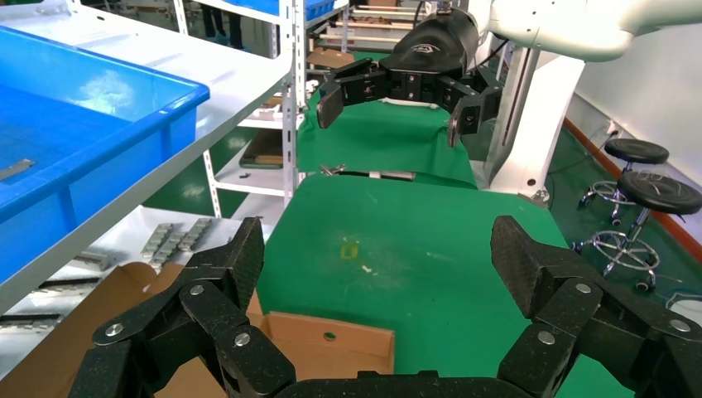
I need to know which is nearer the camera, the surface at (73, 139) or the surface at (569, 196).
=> the surface at (73, 139)
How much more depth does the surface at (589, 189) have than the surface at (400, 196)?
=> 165.5 centimeters
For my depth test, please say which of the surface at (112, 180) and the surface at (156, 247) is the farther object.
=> the surface at (156, 247)
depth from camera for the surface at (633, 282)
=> 179.3 centimeters
